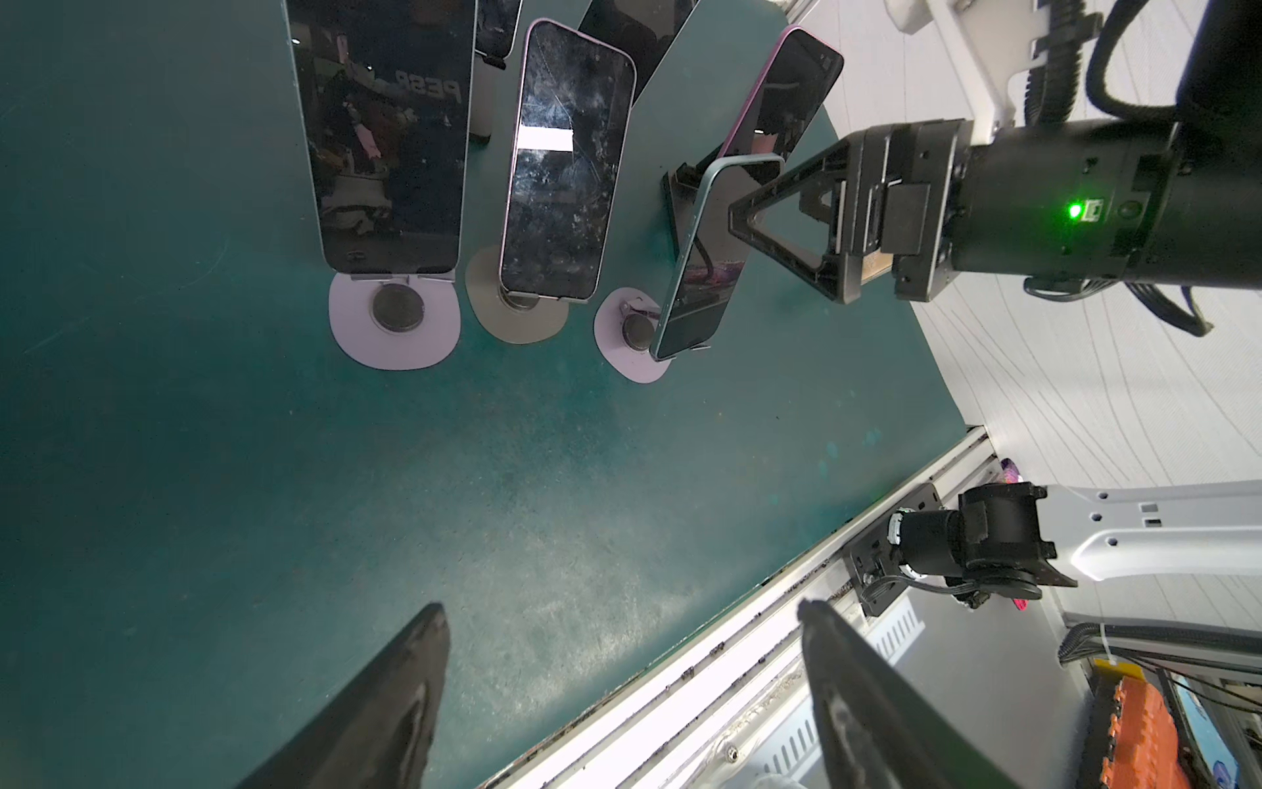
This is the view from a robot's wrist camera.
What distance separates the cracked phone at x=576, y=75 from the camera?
263 millimeters
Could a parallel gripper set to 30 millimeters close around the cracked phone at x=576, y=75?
no
